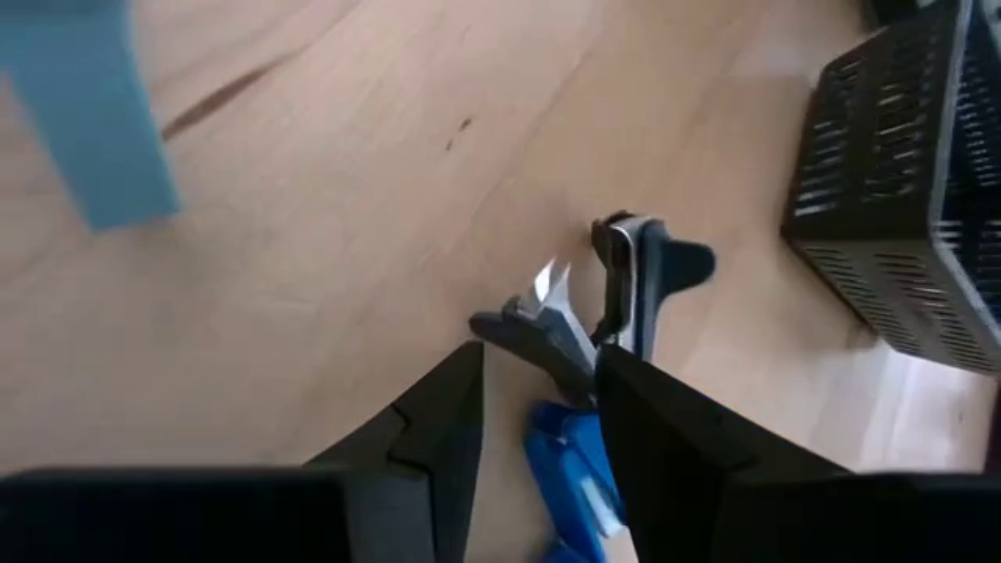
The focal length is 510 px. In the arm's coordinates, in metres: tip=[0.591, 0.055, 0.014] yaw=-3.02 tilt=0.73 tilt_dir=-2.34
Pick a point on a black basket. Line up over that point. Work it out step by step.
Black basket: at (892, 224)
Spot straight below the gripper: (533, 365)
Gap right in the image ≈ 0.124 m
Gap up in the image ≈ 0.041 m
Image right, in the arm's axes = (cos(yaw), sin(yaw)) = (cos(-3.02), sin(-3.02)) = (-0.993, -0.121)
Image up, in the arm's axes = (-sin(yaw), cos(yaw)) = (0.121, -0.993)
Move = gap right × image right + gap up × image up = 0.124 × (-0.993, -0.121) + 0.041 × (0.121, -0.993) = (-0.118, -0.056) m
Goal = tip + move = (0.591, 0.055) + (-0.118, -0.056) = (0.473, -0.001) m
Distance to move = √((-0.118)² + (-0.056)²) = 0.131 m
Already lined up (within 0.02 m)? 0.131 ≥ 0.02, so no
